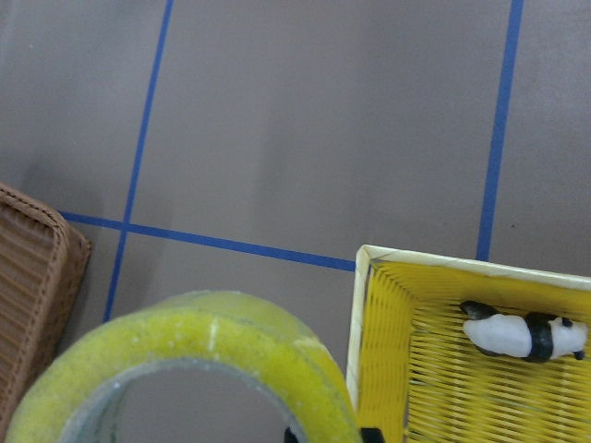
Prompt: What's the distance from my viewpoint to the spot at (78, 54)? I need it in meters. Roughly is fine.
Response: Looks like 0.59 m.

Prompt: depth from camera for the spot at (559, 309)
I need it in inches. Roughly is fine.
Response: That's 13 in.

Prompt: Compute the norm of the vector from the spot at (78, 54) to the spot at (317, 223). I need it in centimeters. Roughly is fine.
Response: It's about 43 cm.

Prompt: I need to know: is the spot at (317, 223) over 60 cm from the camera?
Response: No

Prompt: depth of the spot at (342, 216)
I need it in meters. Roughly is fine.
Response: It's roughly 0.42 m from the lens.

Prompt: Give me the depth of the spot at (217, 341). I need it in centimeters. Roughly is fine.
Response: Somewhere near 11 cm.

